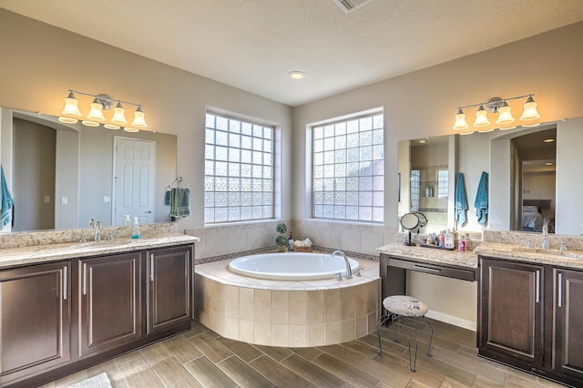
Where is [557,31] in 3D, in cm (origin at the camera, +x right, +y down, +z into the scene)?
(227, -139, 238)

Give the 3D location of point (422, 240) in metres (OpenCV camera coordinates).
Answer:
(1.43, 0.51, 3.06)

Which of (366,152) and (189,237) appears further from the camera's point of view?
(366,152)

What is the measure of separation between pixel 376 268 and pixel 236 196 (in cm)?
210

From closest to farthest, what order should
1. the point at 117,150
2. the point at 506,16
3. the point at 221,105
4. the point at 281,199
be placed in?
the point at 506,16 → the point at 117,150 → the point at 221,105 → the point at 281,199

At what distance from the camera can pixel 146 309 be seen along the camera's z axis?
2.47 meters

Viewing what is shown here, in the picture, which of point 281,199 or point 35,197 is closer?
point 35,197

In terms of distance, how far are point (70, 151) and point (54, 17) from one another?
3.58 ft

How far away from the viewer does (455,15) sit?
2.18 metres

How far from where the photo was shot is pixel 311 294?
2.48m

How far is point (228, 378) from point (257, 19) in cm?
281

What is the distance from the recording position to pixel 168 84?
10.3ft

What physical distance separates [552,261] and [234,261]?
2.88 m

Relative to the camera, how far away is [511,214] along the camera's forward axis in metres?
2.62

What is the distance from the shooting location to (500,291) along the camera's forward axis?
7.36 ft

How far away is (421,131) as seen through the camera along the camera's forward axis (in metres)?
3.18

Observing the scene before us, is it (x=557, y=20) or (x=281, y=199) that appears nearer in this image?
(x=557, y=20)

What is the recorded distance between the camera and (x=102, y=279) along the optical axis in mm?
2248

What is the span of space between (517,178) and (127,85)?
3.91 meters

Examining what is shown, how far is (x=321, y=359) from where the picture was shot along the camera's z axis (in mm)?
2311

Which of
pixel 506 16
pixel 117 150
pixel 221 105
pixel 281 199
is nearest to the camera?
pixel 506 16

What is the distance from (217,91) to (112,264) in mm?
2340

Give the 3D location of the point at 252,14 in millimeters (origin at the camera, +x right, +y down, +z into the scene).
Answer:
(-306, -1424, 2205)
